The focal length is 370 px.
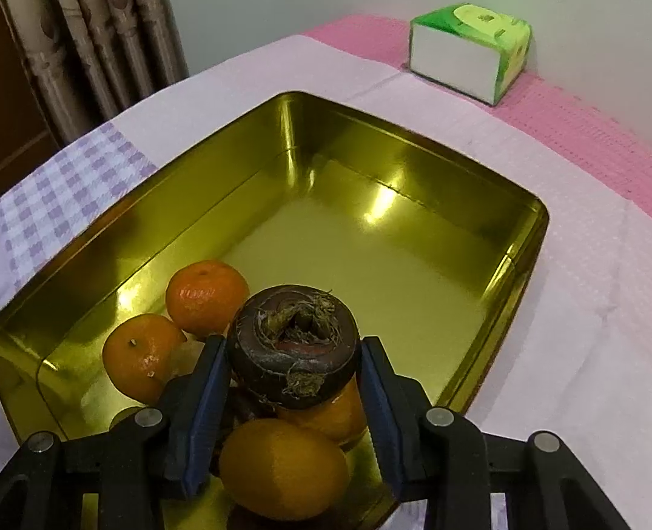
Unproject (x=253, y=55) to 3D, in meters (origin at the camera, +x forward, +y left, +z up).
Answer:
(0.363, 0.077, 0.233)

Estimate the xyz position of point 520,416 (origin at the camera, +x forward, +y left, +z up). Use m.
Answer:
(0.151, -0.094, -0.072)

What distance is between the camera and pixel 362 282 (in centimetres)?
19.4

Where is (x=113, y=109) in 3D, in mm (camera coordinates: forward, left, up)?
(852, 584, 432)

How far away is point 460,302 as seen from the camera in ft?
0.61

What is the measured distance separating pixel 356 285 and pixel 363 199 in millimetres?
62

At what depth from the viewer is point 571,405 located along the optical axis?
15.1cm

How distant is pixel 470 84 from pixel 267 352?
1.027ft

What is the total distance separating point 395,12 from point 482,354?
0.48m

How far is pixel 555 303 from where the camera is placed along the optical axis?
18.5cm

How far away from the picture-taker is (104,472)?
5.5cm

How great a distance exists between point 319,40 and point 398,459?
43.9 centimetres

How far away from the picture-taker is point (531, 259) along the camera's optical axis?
0.15 m

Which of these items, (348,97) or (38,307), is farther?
(348,97)

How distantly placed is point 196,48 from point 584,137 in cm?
93.7

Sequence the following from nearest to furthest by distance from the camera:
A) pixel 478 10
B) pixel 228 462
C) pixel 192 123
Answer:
pixel 228 462
pixel 192 123
pixel 478 10

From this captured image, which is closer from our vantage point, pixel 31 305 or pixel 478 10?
pixel 31 305

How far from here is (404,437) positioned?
0.247 ft

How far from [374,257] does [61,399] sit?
18.7cm

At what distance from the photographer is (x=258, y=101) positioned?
0.30 m

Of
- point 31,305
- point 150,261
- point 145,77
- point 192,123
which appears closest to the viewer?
point 31,305

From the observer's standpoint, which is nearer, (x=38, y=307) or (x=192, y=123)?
(x=38, y=307)

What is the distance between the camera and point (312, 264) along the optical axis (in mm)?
200
